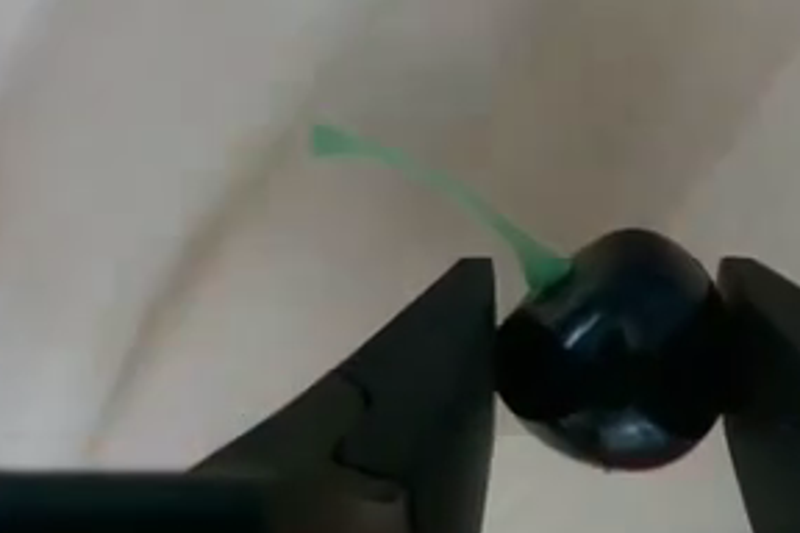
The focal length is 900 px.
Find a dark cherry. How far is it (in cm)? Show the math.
Position in the image: (612, 342)
Edge pixels: (540, 437), (713, 281)
Size in the image = sqrt((713 - 540)^2 + (437 - 281)^2) = 233 px
Actual size ≈ 2.3 cm
Depth = focal length * actual size / size in the image = 900 * 2.3 / 233 = 8.9 cm
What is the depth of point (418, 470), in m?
0.060
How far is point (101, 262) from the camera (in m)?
0.114
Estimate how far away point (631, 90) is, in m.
0.107
